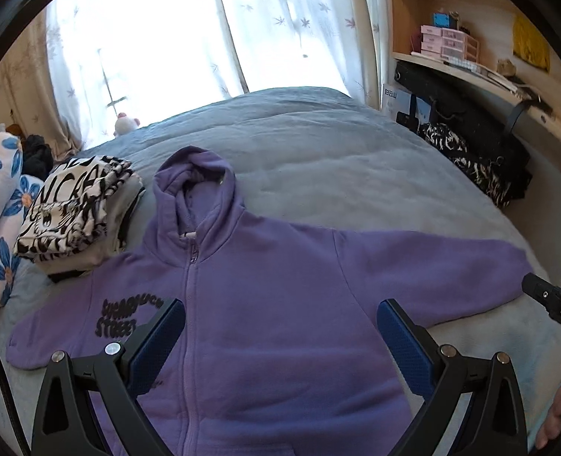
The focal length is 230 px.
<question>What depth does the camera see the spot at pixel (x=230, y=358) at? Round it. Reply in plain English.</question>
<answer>About 24 cm from the camera.</answer>
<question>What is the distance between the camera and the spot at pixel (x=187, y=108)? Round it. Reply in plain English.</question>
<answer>Estimated at 105 cm.</answer>
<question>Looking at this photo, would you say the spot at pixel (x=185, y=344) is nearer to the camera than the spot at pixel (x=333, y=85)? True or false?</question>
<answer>True.</answer>
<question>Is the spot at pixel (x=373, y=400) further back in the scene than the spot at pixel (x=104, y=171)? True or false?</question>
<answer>False.</answer>
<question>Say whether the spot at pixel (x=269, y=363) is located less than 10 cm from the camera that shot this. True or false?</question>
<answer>False.</answer>
